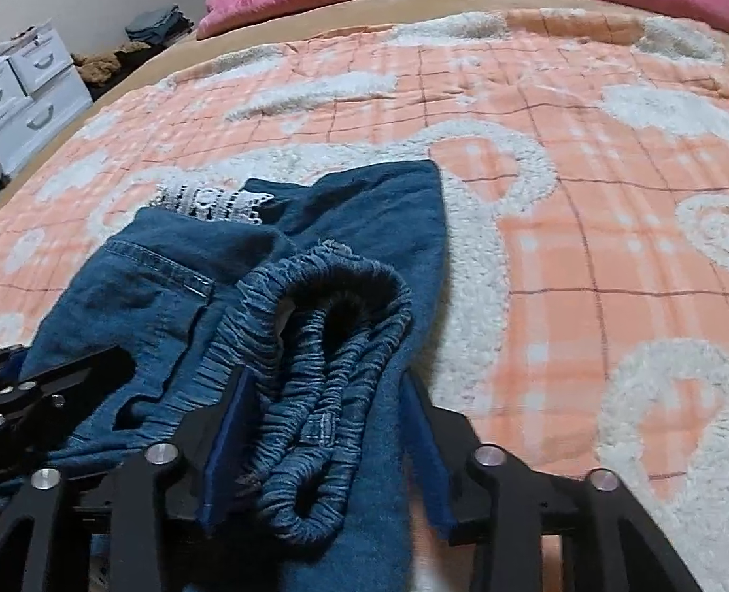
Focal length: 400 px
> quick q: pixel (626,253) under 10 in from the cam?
Yes.
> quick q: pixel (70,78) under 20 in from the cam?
No.
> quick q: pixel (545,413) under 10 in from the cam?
Yes.
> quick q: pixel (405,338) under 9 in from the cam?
Yes.
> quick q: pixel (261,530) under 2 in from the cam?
No.
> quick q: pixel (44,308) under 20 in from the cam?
Yes.
